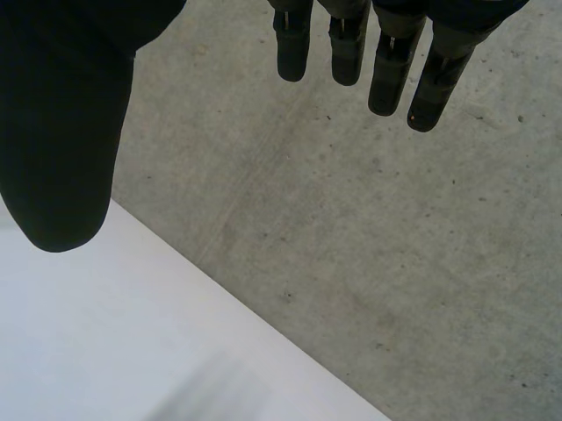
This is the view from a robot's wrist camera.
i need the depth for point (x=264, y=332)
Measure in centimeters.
69.3
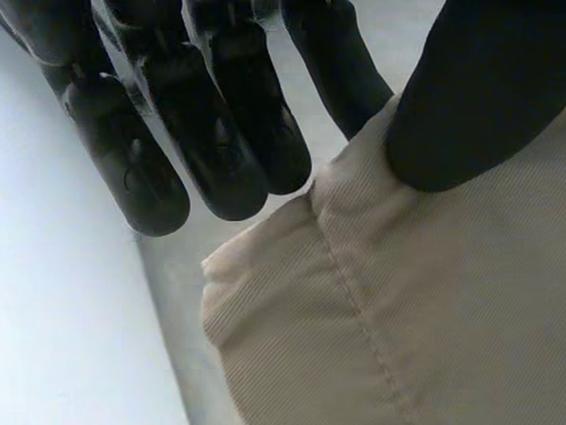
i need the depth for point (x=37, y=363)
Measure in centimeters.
52.2
